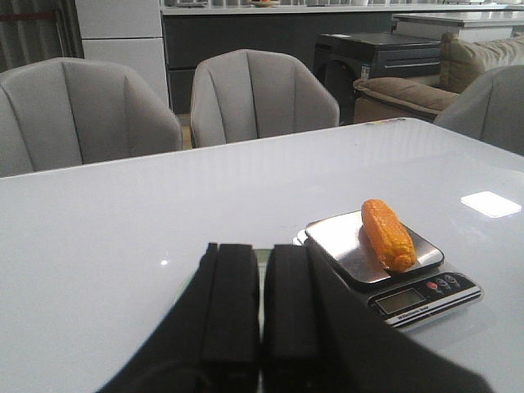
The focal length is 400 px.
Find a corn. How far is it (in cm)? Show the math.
Position in the image: (390, 239)
Endpoints: (371, 242), (403, 227)
Size in pixels = √((403 - 371)² + (242 - 227)²) = 35 px
Real size ≈ 4.3 cm
Depth = focal length × real size / size in pixels = 400 × 4.3 / 35 = 49.1 cm
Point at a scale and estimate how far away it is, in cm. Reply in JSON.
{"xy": [412, 298], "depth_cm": 45.3}
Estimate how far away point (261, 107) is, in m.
1.289
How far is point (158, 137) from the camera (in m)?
1.084
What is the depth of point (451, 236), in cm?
61.0
